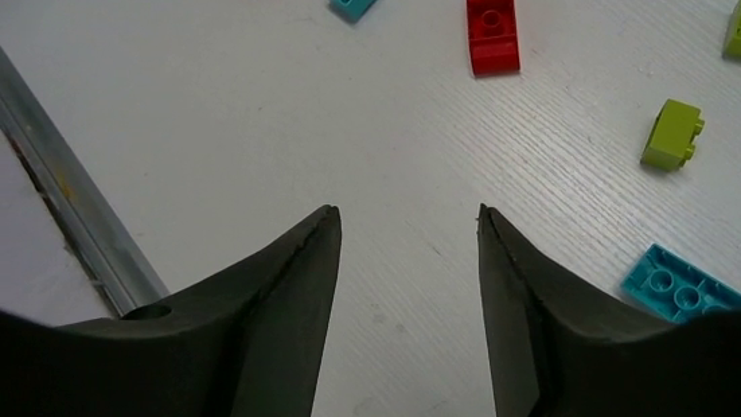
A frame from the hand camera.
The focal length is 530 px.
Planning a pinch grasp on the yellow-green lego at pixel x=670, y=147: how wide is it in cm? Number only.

2.5

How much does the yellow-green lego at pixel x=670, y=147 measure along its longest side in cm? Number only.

3.9

